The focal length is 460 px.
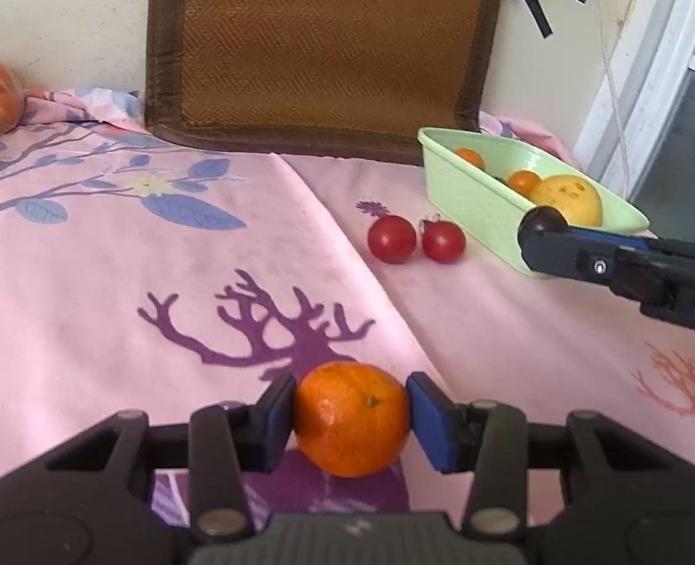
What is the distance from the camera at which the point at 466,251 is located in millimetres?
319

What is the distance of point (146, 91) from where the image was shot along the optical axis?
0.41 meters

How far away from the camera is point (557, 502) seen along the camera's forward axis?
0.542 ft

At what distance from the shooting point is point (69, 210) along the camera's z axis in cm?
24.7

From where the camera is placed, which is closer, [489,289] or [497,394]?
[497,394]

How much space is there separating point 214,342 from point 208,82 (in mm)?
335

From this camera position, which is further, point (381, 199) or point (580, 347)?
point (381, 199)

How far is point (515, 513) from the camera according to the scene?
61 millimetres

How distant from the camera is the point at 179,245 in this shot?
0.25 m

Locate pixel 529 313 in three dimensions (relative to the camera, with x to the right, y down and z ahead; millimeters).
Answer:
(114, 20, 274)

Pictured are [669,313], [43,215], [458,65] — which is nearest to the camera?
[669,313]

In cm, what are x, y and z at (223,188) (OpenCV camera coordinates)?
(-8.8, -6.6, 31.7)

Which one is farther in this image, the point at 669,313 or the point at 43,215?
the point at 43,215

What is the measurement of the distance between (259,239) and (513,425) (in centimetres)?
20.8

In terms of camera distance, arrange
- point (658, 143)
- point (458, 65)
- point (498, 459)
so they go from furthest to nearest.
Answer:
point (658, 143)
point (458, 65)
point (498, 459)

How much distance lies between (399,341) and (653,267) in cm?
12.2

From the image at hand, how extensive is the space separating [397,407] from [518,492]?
0.07 meters

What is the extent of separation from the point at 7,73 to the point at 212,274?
13.40 inches

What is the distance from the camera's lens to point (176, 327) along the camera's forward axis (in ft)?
0.65

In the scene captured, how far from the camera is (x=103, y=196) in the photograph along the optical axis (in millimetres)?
271

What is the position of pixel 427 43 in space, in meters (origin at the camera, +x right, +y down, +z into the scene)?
(0.090, -0.270, 0.467)

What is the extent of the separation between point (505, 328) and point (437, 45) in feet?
1.21

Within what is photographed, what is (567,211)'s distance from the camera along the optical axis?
319mm
